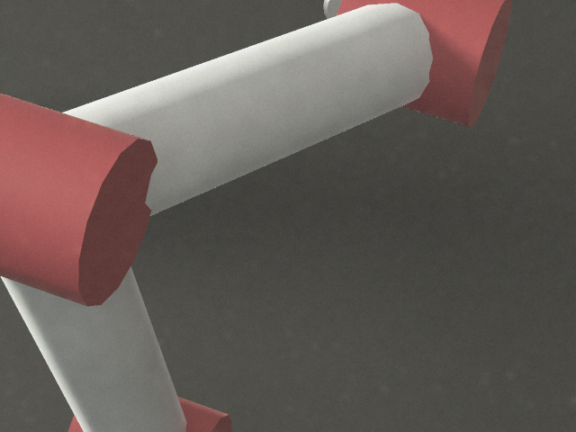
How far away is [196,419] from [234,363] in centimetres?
15.6

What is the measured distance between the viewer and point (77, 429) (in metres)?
0.64

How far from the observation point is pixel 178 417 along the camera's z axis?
2.029 feet

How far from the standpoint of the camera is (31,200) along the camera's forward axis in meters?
0.43

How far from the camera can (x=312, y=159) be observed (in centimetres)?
88.5

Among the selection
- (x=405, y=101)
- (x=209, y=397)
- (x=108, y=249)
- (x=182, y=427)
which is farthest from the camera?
(x=209, y=397)

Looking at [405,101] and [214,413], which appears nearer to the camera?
[405,101]

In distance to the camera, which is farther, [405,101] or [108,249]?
[405,101]

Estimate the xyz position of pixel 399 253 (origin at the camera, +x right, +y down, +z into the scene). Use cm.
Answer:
(6.1, 2.1, 84.4)

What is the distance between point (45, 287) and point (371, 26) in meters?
0.17

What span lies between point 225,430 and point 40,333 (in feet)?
0.57

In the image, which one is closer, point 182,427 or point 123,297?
point 123,297

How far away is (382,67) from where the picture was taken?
54.6 centimetres

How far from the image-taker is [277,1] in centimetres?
96.5

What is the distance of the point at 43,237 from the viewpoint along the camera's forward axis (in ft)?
1.42

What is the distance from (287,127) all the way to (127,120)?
2.62 inches

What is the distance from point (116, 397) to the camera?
0.55 m

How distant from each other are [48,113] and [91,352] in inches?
3.98

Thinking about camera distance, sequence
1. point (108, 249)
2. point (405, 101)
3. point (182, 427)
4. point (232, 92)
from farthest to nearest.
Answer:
point (182, 427), point (405, 101), point (232, 92), point (108, 249)

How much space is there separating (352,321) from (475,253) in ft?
0.27

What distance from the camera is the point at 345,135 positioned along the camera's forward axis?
896 millimetres

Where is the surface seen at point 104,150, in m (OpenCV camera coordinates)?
(-0.052, -0.019, 0.436)

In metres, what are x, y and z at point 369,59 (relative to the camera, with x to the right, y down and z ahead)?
(0.029, -0.055, 0.542)
